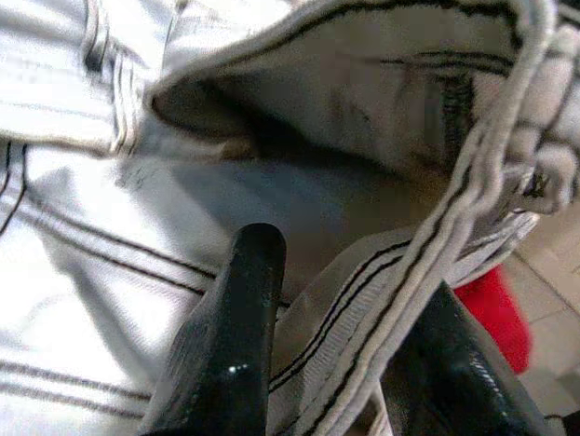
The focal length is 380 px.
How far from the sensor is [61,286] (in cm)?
9.7

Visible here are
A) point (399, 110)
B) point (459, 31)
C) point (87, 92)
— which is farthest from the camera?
point (87, 92)

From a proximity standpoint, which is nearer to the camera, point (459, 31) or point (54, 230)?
point (459, 31)

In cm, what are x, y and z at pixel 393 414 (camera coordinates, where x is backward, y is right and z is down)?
(-6.5, 1.8, 3.4)

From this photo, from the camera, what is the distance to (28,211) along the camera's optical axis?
0.335ft

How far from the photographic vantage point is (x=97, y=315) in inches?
3.78

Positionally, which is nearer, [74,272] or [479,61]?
[479,61]

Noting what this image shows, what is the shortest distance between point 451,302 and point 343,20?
0.052m

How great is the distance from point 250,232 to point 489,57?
0.055m

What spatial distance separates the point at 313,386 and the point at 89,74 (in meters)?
0.115

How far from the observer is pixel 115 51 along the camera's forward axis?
0.128 m

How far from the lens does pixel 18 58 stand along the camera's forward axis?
108mm

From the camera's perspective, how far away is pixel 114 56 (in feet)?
0.417

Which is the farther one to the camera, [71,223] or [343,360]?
[71,223]

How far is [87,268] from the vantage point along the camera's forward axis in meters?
0.099

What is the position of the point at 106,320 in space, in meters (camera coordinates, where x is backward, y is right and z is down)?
(-0.096, -0.047, 0.026)

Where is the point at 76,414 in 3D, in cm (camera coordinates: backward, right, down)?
(-8.5, -4.8, 4.4)

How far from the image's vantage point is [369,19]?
0.063 meters

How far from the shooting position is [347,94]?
0.090 meters

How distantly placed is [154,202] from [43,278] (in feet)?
0.112

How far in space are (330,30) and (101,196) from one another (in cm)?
7.9

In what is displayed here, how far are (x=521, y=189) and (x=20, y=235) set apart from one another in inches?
4.61

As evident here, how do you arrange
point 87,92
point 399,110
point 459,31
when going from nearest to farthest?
point 459,31 < point 399,110 < point 87,92
